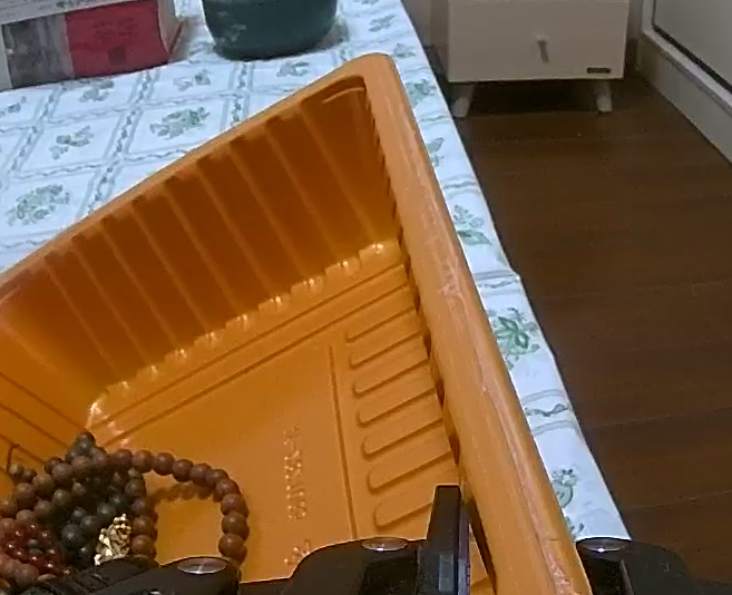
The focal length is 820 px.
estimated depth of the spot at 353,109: 30.4 centimeters
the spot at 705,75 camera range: 166.4 centimeters
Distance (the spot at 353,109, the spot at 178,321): 11.2 centimeters
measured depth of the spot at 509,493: 11.3 centimeters
